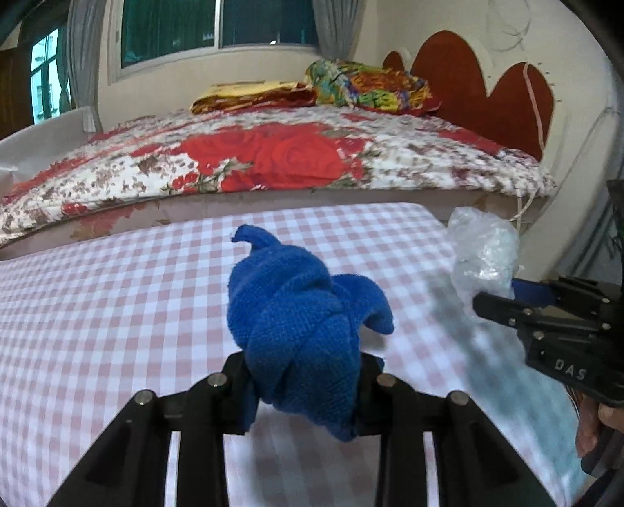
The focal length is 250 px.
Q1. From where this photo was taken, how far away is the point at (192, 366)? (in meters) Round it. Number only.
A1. 0.17

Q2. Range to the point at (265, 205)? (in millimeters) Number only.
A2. 386

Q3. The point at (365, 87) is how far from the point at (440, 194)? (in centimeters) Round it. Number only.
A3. 89

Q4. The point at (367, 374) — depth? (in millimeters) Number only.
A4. 83

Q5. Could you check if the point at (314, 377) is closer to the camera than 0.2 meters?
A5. yes

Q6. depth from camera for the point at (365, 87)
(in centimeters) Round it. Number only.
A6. 102

